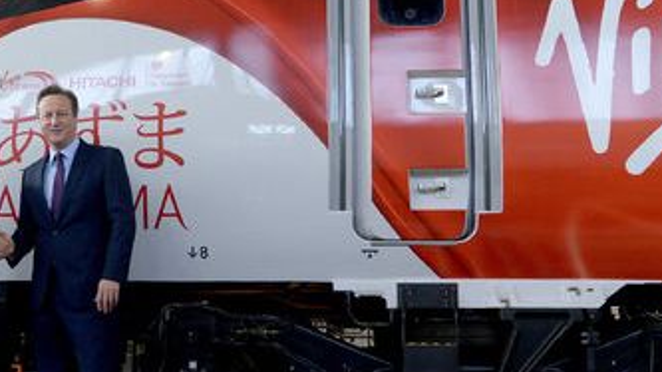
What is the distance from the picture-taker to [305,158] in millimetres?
4138

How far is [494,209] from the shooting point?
410 cm

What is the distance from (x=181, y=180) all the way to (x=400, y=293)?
1.08 metres

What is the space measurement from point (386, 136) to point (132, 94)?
1.19 meters

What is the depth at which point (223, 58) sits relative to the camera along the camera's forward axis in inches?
167

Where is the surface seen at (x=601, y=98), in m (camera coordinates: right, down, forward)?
(1.14, -0.37, 4.08)

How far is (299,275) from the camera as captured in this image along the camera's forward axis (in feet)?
13.8

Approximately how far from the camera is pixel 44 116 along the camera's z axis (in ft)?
13.8

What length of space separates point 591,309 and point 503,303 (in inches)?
14.9

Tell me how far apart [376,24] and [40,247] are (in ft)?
6.09

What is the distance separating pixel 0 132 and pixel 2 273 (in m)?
0.69

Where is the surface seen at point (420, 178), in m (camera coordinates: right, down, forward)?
(0.38, -0.04, 4.12)

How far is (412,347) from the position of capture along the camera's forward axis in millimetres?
4233

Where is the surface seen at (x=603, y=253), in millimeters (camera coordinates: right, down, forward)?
(1140, 280, 4105)

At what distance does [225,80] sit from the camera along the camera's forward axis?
4216 mm

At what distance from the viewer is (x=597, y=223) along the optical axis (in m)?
4.08

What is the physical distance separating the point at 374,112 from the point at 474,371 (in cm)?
124

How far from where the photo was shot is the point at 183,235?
4.26 m
